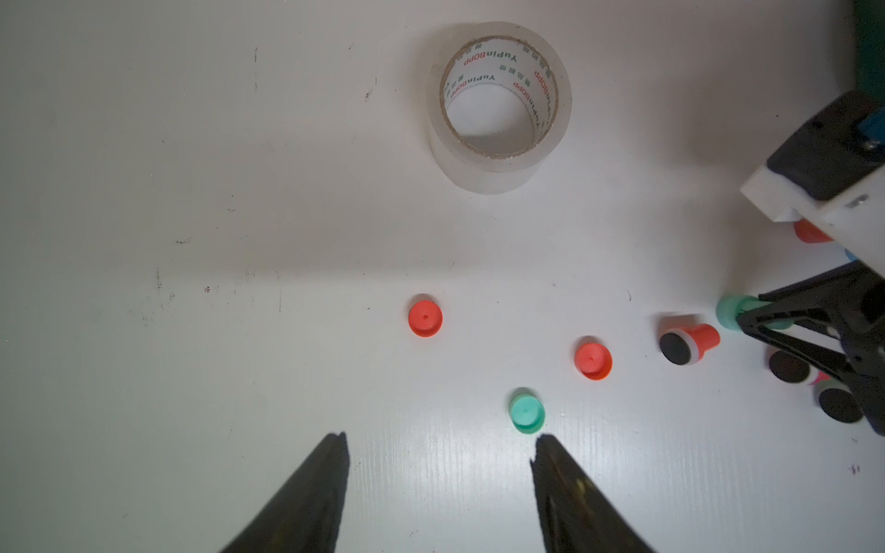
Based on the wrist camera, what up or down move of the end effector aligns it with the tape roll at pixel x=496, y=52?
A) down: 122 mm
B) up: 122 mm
B
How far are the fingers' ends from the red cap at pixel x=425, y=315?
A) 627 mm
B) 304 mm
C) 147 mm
C
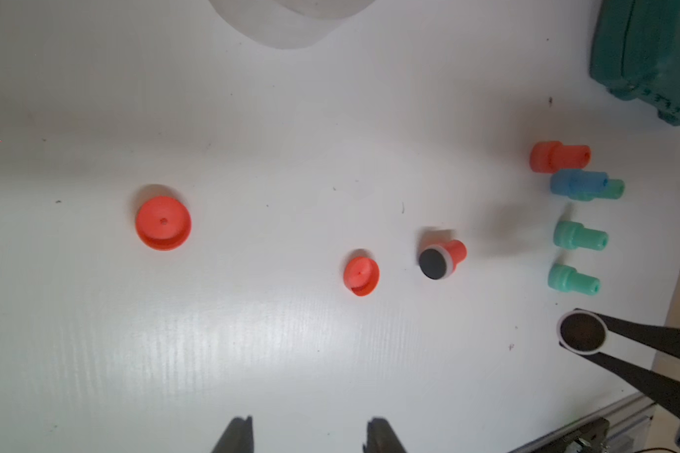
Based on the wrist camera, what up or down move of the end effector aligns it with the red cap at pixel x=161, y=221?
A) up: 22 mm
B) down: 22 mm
A
